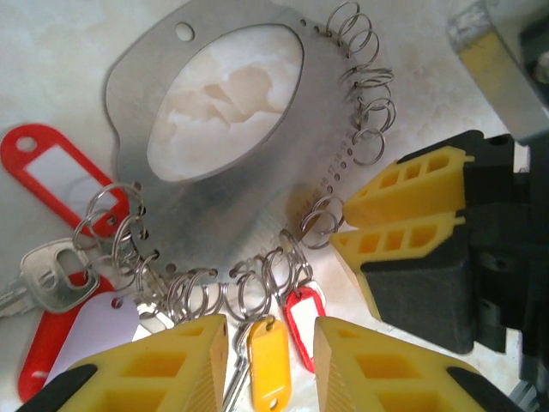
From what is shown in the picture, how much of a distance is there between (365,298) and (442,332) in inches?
1.19

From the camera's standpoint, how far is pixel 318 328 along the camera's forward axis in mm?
85

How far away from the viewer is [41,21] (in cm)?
12.5

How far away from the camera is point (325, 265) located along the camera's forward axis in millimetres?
191

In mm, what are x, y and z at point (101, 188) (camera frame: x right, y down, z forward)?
(-66, -8, 132)

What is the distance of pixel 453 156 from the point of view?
0.139 meters

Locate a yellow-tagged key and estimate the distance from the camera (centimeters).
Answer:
(268, 356), 16.2 centimeters

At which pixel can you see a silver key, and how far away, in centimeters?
(47, 275), 12.1 centimeters

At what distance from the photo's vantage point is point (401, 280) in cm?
11.7

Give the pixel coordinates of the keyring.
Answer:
(318,229)

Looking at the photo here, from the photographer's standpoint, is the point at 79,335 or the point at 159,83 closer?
the point at 79,335

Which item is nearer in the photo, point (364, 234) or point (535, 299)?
point (535, 299)

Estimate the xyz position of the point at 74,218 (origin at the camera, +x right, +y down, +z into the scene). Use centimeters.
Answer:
(-7.3, 0.4, 12.6)

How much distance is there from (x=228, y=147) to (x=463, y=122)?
224 millimetres

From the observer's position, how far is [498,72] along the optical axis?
0.252 feet

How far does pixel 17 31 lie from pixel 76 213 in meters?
0.069

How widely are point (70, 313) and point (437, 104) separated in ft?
0.906

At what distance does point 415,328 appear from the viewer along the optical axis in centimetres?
13.5

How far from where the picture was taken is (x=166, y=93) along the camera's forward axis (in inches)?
5.87
